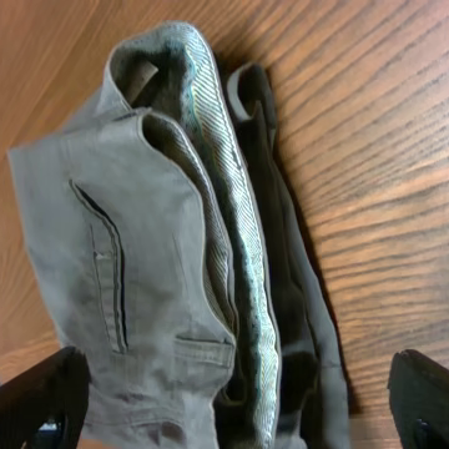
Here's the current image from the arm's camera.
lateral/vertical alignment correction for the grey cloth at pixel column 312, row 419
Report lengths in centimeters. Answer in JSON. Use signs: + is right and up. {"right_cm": 4.2, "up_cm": -13.0}
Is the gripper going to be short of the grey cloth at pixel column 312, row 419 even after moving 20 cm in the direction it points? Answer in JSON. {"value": false}
